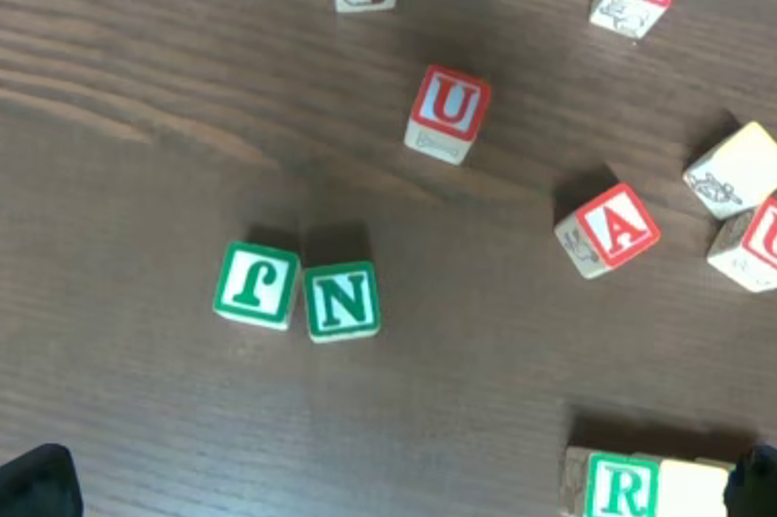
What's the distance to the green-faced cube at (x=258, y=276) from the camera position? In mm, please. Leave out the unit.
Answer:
273
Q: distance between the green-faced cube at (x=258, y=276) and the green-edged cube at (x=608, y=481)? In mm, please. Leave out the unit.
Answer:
165
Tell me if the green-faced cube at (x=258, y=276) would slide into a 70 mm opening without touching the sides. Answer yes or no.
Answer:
Yes.
